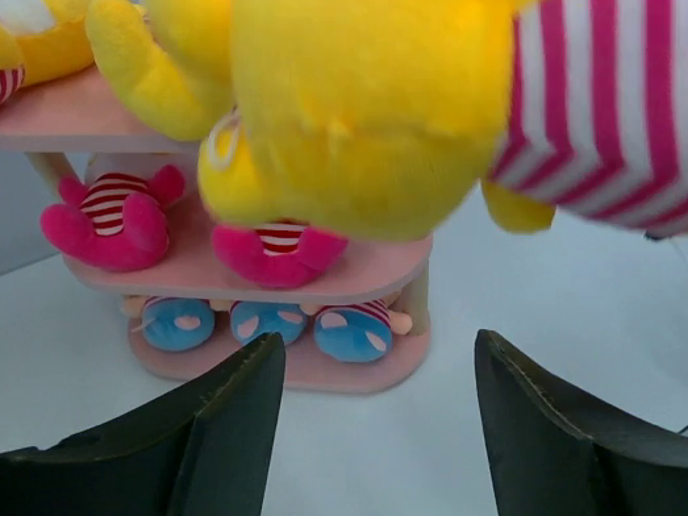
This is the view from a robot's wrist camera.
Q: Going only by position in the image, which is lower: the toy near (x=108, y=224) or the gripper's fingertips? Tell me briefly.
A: In the image, the gripper's fingertips appear lower than the toy near (x=108, y=224).
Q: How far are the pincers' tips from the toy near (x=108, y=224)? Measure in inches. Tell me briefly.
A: The distance from the fingertips to the toy near (x=108, y=224) is 16.3 in.
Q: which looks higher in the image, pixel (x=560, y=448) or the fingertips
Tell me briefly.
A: In the image, the fingertips appear higher than pixel (x=560, y=448).
